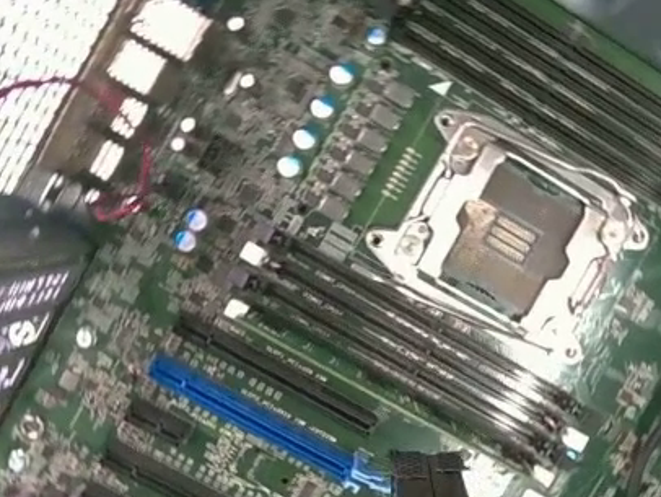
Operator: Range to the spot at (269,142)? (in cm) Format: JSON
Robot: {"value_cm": 26.2}
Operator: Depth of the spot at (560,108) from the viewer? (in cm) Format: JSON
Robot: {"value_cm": 25.3}
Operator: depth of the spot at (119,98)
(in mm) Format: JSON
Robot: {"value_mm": 248}
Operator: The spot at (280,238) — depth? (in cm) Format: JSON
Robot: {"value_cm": 25.2}
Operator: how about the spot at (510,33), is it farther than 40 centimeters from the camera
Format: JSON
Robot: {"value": false}
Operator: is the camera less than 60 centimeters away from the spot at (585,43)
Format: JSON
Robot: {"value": true}
